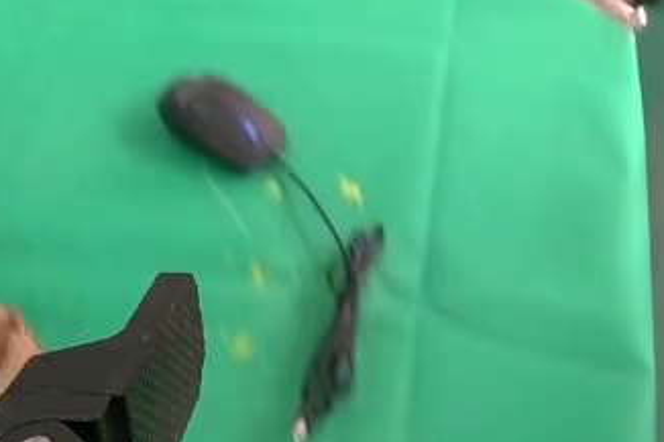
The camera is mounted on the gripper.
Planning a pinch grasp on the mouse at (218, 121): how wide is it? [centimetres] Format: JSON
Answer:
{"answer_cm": 5}
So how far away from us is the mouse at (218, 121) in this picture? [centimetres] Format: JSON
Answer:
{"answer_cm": 64}
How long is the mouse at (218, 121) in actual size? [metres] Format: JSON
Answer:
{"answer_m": 0.10}
